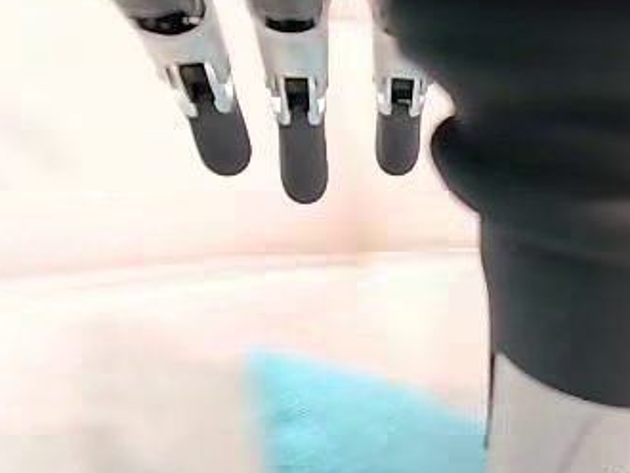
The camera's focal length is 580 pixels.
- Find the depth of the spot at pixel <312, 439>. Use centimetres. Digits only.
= 20.7
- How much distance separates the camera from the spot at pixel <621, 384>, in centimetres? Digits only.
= 5.6
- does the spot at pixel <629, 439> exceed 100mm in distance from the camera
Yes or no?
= no
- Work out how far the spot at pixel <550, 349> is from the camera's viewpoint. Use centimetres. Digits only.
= 5.9
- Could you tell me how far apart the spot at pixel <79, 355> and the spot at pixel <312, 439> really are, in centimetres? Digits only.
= 10.8
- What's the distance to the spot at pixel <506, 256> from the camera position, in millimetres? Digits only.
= 60
